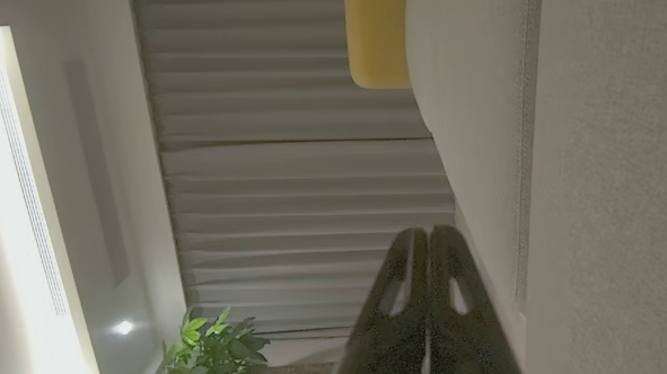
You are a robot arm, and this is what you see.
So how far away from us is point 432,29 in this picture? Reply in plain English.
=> Point 432,29 sits about 1.2 metres away.
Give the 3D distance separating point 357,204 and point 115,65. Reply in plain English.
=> 1.9 metres
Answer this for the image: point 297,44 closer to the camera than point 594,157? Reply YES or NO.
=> NO
